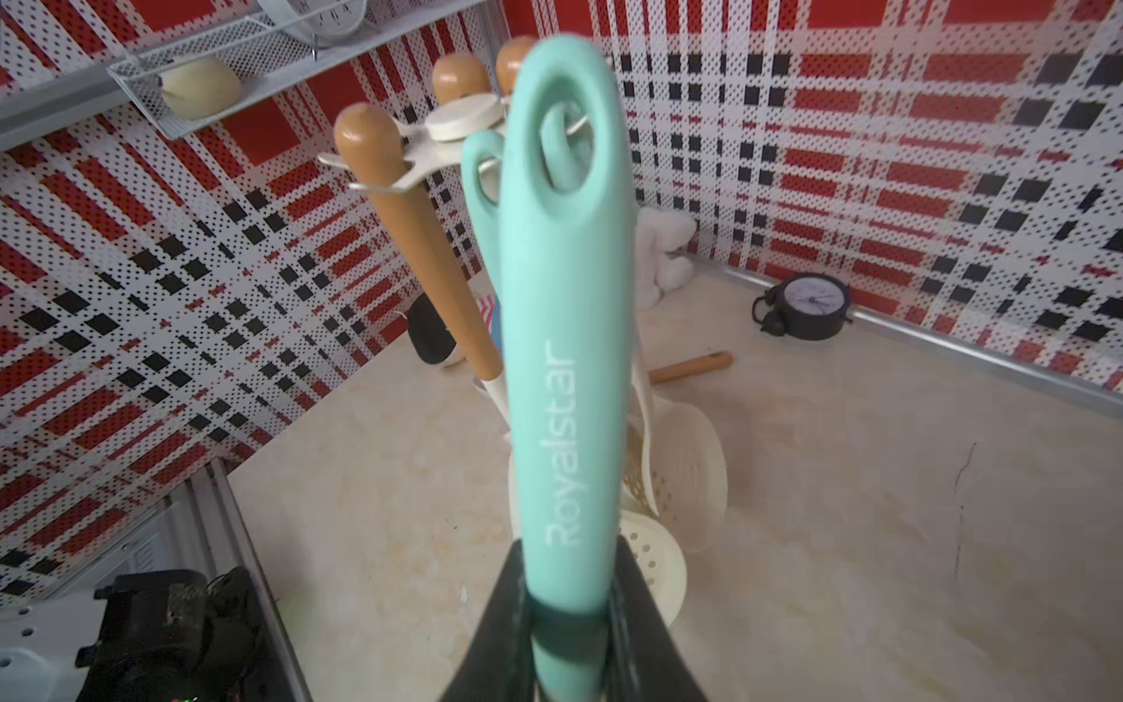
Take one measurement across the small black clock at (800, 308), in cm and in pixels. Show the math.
Real size ≈ 9.1 cm
Opposite edges: (797, 337), (804, 273)
Size in the image = √((804 − 797)² + (337 − 273)²) = 64 px
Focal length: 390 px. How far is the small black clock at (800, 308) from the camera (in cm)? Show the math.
Depth = focal length × real size ÷ size in the image = 390 × 9.1 ÷ 64 = 55.5 cm
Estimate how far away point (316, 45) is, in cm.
46.5
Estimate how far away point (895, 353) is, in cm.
49.6
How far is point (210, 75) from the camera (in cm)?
40.0
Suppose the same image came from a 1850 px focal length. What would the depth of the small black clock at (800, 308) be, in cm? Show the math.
Depth = focal length × real size ÷ size in the image = 1850 × 9.1 ÷ 64 = 263.0 cm
